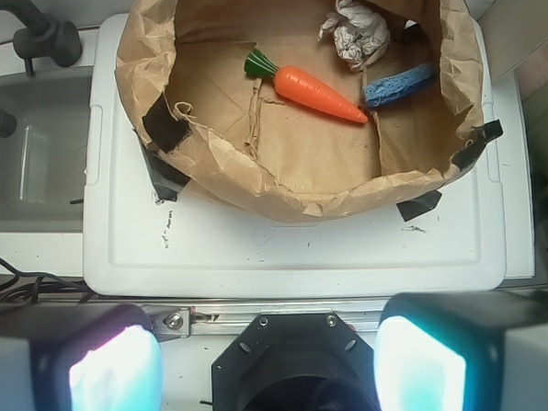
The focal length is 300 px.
Q1. Range to the spot at pixel x=259, y=296? A rough figure will do. Don't use digits.
A1. twenty-eight centimetres

Q2. From the camera, how far is the spot at pixel x=363, y=102? A rough figure will do. Don't use digits.
A2. thirty centimetres

Q3. is the spot at pixel x=454, y=30 nearer to camera compared to the spot at pixel x=342, y=52
A3. yes

Q4. Could you tell me how far apart the spot at pixel x=342, y=52 and the spot at pixel x=342, y=127 really are? A rough figure will do. Don't use digits.
A4. seven centimetres

Q5. What's the camera depth reading for the spot at pixel x=79, y=44? A rough figure will do. Don't use digits.
A5. thirty-two centimetres

Q6. Can you tell if the spot at pixel x=114, y=185 is more than 70 centimetres away from the camera?
A6. no

Q7. Has the spot at pixel x=342, y=127 got more than 70 centimetres of space between it and the camera?
A7. no

Q8. what is distance between the spot at pixel x=454, y=30 and the spot at pixel x=259, y=296
A rough figure will do. Don't use digits.
A8. twenty-six centimetres

